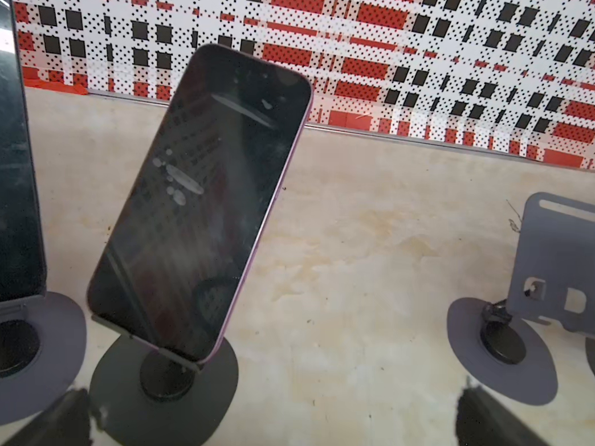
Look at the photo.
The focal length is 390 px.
Prompt: After a quarter turn to the left, which edge would the purple-grey round-based stand at x=525, y=380 be closer to, the top or bottom?
Response: top

Prompt: Should a planner that only sees the left half of the picture be able to grasp the purple-edged phone?
Response: yes

